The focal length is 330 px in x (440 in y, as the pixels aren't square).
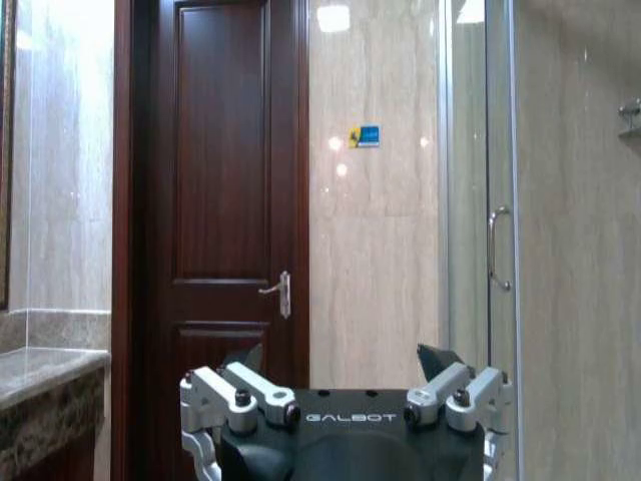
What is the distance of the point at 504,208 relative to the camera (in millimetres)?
843

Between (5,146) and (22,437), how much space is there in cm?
85.7

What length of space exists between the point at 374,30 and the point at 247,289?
988 mm

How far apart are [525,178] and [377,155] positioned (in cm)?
57.6

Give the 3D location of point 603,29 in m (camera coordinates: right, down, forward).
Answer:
(1.123, -0.645, 1.289)

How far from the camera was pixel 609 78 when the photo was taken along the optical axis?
1276 mm

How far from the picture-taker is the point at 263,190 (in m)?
1.444

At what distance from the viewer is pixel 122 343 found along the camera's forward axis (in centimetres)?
133.2

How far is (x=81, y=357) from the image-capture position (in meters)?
1.256

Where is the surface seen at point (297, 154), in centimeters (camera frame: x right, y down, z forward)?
(-10.4, -27.7, 132.4)

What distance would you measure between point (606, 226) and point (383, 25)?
107.0 cm

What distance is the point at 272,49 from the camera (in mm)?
1470

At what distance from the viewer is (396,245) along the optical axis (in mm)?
1299

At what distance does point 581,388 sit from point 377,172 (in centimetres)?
100.0

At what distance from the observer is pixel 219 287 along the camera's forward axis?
4.701 feet

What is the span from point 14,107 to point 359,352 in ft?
5.208

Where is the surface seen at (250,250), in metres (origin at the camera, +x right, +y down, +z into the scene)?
(-0.321, 0.017, 1.433)

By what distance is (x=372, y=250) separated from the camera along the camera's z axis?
51.31 inches
